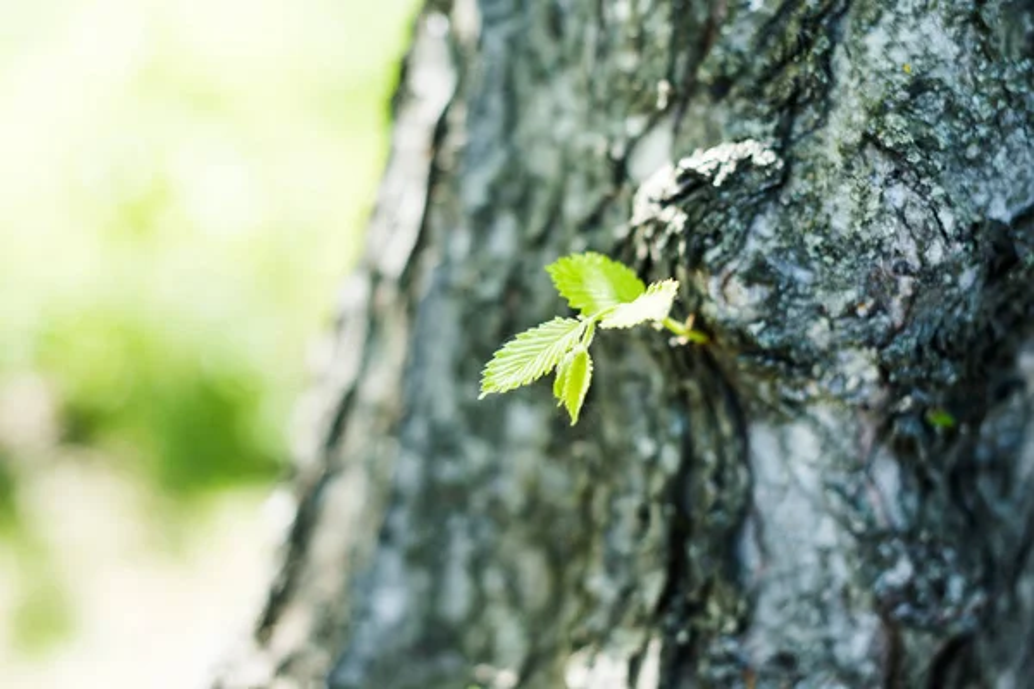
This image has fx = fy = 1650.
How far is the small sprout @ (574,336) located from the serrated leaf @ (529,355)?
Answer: 1.2 centimeters.
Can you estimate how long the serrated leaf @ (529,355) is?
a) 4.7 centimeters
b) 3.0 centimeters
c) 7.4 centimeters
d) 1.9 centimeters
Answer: b
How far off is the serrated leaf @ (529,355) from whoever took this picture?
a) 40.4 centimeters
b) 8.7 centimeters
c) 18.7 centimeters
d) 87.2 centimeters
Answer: a
